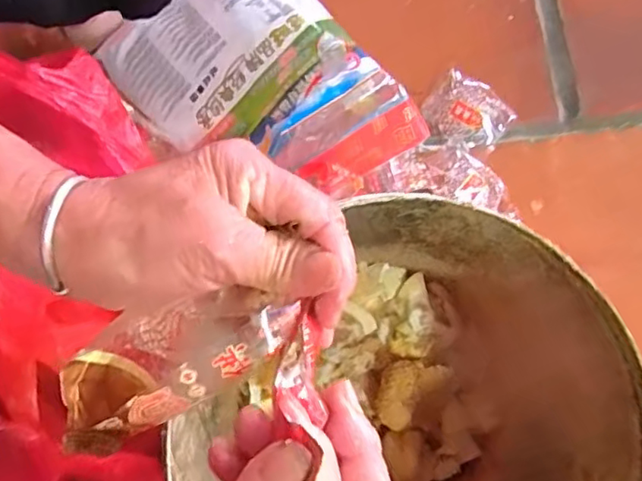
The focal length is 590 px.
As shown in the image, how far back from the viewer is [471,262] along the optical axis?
0.47 metres

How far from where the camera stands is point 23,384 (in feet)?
1.59

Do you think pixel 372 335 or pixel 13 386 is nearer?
pixel 13 386

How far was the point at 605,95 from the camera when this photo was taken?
742 millimetres

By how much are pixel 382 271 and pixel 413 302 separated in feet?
0.14

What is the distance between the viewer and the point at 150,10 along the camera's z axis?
0.52 m

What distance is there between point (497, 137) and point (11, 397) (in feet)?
1.78

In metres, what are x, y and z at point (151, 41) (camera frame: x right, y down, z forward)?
(-0.177, -0.208, 0.611)

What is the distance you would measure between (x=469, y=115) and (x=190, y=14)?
0.32 metres

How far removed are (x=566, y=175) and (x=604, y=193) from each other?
5.1 cm

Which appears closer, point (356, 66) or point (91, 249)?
point (91, 249)

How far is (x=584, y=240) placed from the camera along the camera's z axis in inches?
27.31

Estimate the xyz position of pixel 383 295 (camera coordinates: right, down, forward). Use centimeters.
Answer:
(6.0, 5.3, 56.5)

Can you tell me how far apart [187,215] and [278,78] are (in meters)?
0.39

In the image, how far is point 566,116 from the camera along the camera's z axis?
67.6cm

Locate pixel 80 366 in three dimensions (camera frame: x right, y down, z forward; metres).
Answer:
(-0.100, 0.053, 0.245)

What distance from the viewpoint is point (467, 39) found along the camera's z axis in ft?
2.48

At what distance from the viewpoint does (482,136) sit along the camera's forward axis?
654 mm

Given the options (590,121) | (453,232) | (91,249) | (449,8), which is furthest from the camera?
(449,8)

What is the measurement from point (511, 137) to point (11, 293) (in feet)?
1.78

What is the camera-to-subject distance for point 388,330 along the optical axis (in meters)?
0.55

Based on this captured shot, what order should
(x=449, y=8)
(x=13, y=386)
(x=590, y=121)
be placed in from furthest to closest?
(x=449, y=8) > (x=590, y=121) > (x=13, y=386)

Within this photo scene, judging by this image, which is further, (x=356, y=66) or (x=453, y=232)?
(x=356, y=66)
